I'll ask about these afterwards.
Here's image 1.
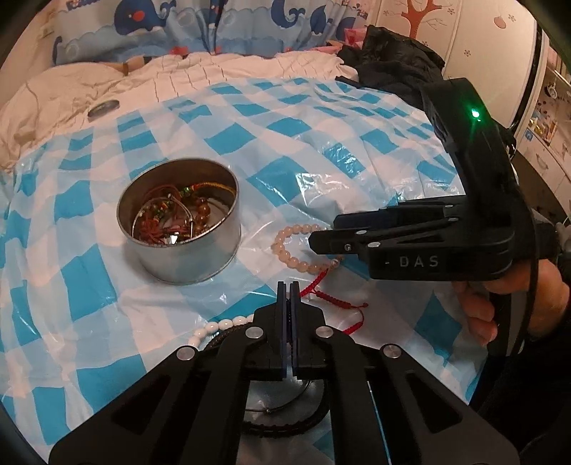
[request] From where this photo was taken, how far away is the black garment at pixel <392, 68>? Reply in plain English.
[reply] The depth is 583 millimetres.
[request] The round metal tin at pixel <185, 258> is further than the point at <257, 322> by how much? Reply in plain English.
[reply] 46 millimetres, approximately.
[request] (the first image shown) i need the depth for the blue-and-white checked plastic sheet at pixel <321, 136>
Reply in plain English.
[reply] 302 millimetres.
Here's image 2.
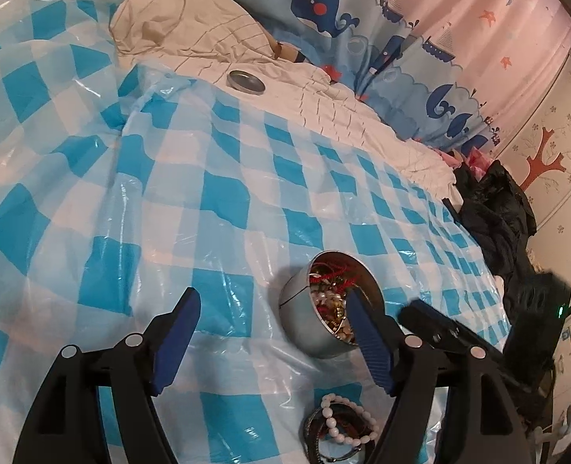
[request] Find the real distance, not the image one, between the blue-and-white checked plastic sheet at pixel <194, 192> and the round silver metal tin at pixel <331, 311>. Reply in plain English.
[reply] That's roughly 177 millimetres.
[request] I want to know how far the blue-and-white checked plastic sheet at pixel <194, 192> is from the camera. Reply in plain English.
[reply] It's roughly 226 millimetres from the lens.
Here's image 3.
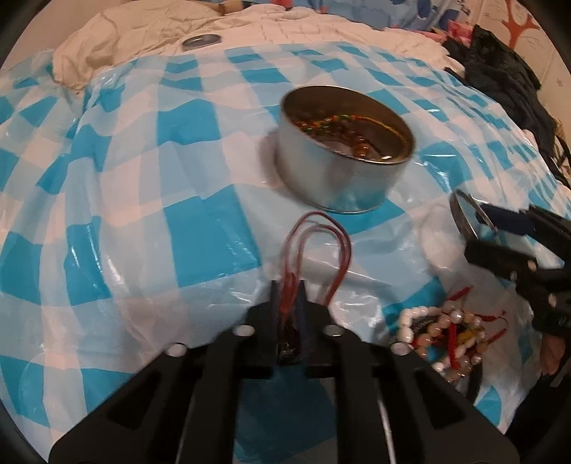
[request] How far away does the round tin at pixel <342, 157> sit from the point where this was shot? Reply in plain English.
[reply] Around 108 millimetres.
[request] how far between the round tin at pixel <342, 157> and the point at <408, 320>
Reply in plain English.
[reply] Around 100 millimetres, point to point.
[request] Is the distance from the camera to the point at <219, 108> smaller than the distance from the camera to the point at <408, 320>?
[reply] No.
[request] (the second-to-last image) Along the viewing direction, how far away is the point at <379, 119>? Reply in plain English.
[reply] Roughly 917 millimetres from the viewpoint.
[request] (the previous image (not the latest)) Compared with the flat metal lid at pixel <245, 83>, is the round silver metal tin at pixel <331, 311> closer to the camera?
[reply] Yes.
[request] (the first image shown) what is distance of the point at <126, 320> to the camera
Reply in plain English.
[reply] Roughly 124 millimetres from the viewpoint.
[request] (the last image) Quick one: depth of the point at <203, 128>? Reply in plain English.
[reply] Roughly 161 millimetres from the viewpoint.
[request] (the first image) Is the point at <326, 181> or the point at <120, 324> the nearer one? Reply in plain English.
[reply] The nearer one is the point at <120, 324>.
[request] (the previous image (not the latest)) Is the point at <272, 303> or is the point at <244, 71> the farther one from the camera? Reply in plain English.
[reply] The more distant is the point at <244, 71>.
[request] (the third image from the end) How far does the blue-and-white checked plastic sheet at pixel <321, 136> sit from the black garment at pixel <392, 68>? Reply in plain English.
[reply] My estimate is 663 millimetres.
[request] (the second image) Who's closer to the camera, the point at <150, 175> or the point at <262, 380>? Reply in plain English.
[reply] The point at <262, 380>.
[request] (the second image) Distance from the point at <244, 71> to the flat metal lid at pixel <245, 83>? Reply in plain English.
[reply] It's about 86 millimetres.
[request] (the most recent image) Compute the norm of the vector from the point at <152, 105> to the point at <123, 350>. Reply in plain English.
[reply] Roughly 214 millimetres.
